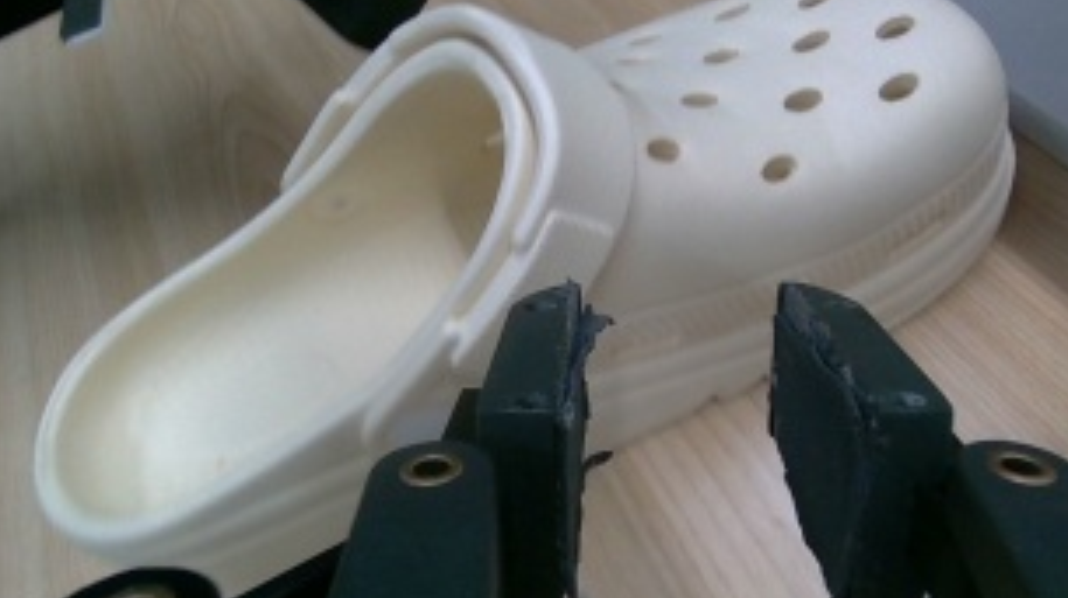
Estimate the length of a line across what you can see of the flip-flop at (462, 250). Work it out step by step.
True size: about 24.3 cm
Edges: (51, 405), (991, 52)
Apparent size = sqrt((991 - 51)^2 + (405 - 52)^2) = 1004 px
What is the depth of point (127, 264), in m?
0.285
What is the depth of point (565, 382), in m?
0.081
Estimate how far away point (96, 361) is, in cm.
19.1
